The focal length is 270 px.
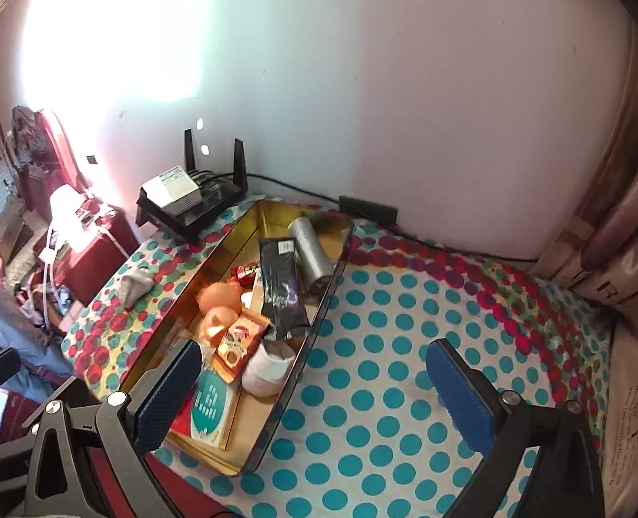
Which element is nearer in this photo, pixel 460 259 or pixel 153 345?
pixel 153 345

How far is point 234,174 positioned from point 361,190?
0.222 m

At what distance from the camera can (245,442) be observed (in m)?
0.216

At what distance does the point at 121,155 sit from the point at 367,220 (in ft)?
2.117

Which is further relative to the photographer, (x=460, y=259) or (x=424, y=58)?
(x=460, y=259)

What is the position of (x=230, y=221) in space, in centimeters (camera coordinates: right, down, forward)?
(-14.8, -6.3, 42.9)

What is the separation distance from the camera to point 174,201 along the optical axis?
1.213 feet

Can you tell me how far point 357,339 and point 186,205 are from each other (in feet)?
1.072

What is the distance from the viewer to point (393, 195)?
1.269 ft

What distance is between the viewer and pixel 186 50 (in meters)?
0.294

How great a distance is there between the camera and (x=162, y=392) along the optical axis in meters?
0.068

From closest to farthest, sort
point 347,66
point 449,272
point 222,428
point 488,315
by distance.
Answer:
point 222,428 → point 347,66 → point 488,315 → point 449,272

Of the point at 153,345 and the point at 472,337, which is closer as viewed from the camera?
the point at 153,345

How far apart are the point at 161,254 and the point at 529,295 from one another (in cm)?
60.0

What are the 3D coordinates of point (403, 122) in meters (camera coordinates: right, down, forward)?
(0.108, -0.175, 0.301)

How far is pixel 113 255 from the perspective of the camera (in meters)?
0.822

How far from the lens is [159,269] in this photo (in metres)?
0.371

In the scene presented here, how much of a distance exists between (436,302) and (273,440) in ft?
0.844

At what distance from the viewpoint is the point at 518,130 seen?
0.788 feet

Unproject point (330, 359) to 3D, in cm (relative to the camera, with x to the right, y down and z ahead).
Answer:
(1.2, 11.1, 28.1)

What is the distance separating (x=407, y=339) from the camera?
0.294m

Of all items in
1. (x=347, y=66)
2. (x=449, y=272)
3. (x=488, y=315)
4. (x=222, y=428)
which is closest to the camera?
(x=222, y=428)

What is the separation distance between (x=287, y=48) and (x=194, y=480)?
0.512 m
